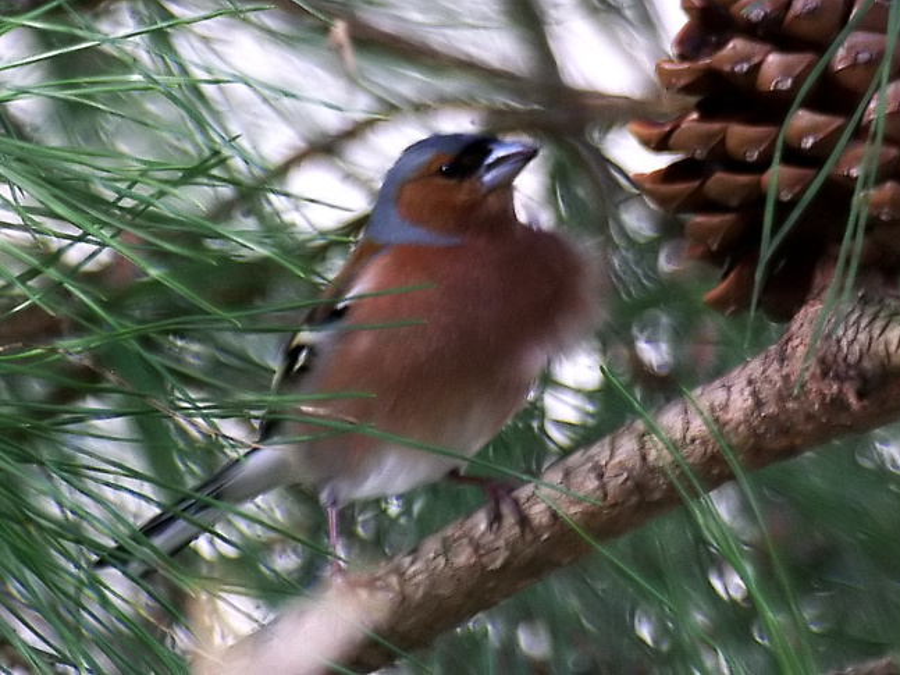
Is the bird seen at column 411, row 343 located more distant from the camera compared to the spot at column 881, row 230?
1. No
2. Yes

2. Yes

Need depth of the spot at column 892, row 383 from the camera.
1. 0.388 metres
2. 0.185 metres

1. 0.388 metres

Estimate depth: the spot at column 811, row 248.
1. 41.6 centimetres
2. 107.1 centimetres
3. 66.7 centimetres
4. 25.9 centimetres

1. 41.6 centimetres

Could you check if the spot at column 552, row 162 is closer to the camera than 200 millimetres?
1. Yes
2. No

2. No

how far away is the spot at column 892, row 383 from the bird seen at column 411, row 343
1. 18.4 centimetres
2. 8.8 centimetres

1. 18.4 centimetres

